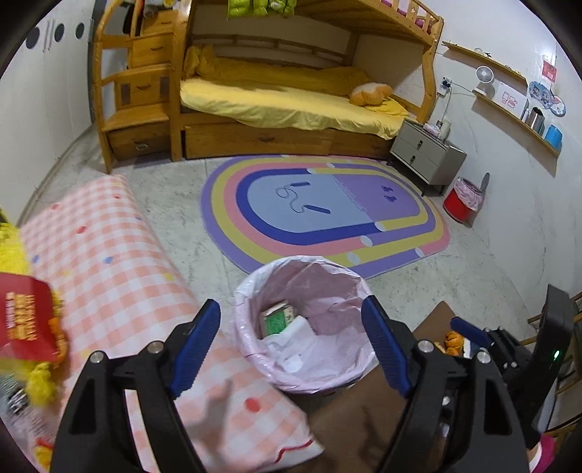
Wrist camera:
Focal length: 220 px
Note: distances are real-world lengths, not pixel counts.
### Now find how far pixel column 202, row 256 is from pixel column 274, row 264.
Roughly 40.4 centimeters

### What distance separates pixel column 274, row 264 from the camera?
Roughly 42.3 centimeters

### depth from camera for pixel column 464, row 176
Roughly 130.6 centimeters

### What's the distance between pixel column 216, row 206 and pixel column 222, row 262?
Roughly 29.1 centimeters

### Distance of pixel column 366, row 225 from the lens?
Roughly 101.1 centimeters

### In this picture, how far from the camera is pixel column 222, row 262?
Roughly 72.5 centimeters

